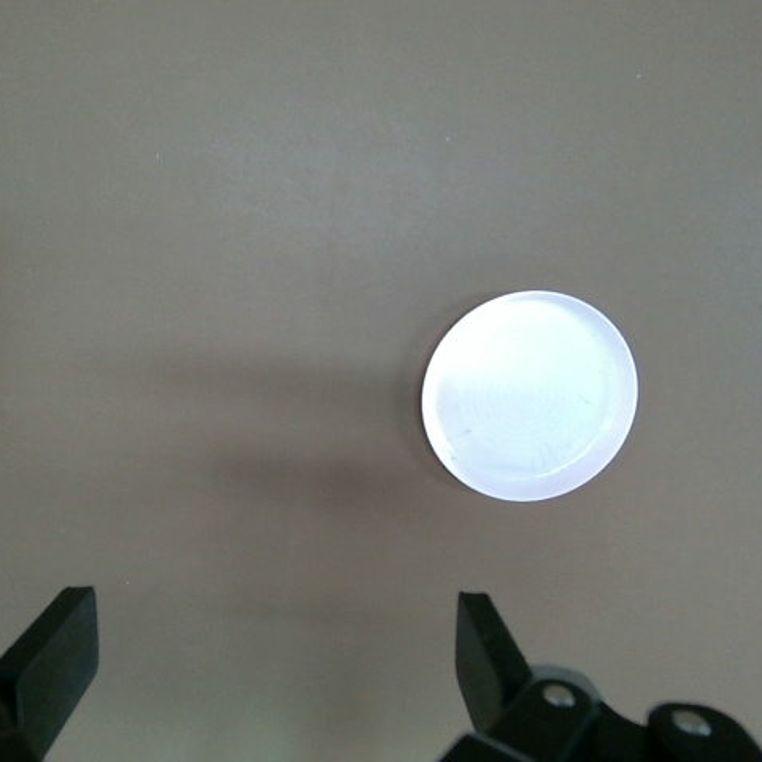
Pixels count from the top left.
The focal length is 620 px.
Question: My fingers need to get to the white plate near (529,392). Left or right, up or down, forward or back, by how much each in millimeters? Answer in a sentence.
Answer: Shift 196 millimetres right, 7 millimetres up and 379 millimetres forward.

